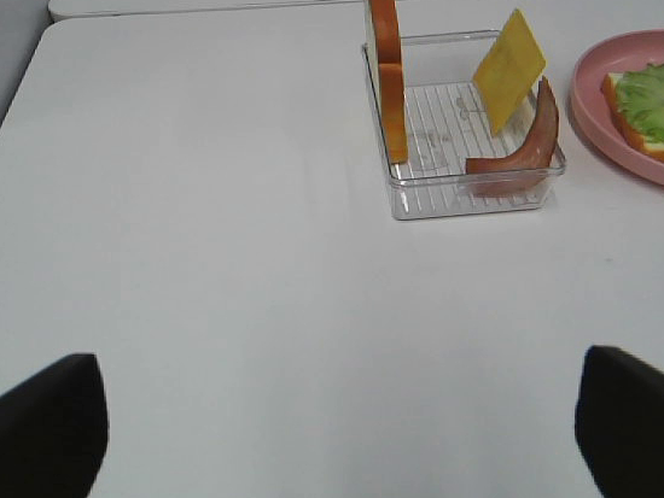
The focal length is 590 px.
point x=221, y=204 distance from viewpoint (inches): 19.4
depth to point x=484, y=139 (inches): 21.0
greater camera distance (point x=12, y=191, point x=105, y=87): point x=105, y=87
